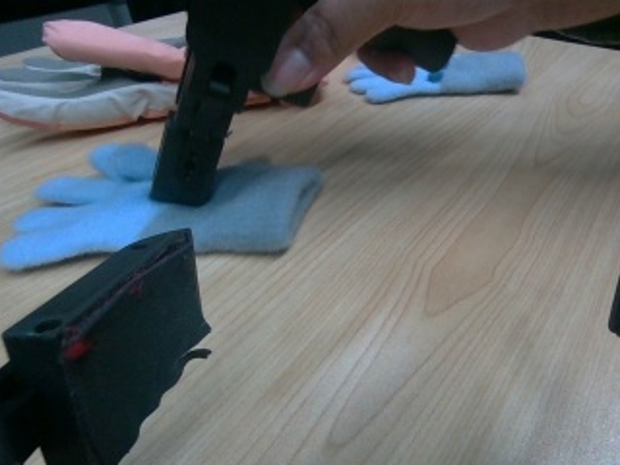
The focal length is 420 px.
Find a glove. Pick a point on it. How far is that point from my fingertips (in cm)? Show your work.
Where the fingertips would meet: at (402, 260), depth ≈ 11.4 cm
Glove: at (479, 72), depth ≈ 31.7 cm
Forward = object depth − fingertip depth = 31.7 − 11.4 = 20.3 cm
Right of the fingertips ≈ 7.6 cm
Down from the fingertips ≈ -12.9 cm
Straight-line distance = √(forward² + right² + down²) = √(20.3² + 7.6² + (-12.9)²) = 25.2 cm
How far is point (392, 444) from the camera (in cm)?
12.2
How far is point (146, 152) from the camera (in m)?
0.218
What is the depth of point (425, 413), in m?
0.129
